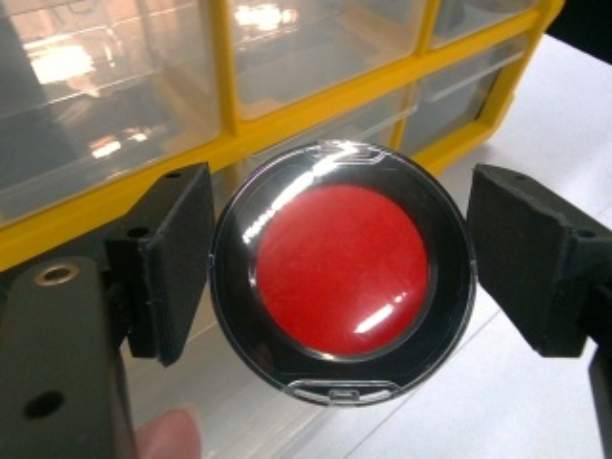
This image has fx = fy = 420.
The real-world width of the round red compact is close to 5.6 centimeters.
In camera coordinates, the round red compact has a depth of 8.9 centimeters.
